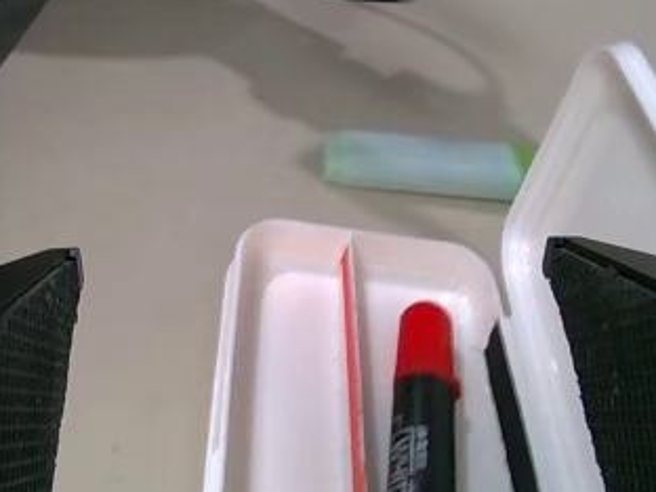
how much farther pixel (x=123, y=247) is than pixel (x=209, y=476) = 67mm
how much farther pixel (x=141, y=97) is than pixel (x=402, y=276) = 54mm
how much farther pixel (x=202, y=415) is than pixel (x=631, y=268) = 146mm
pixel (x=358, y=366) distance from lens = 244mm
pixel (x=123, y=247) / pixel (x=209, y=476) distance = 96mm
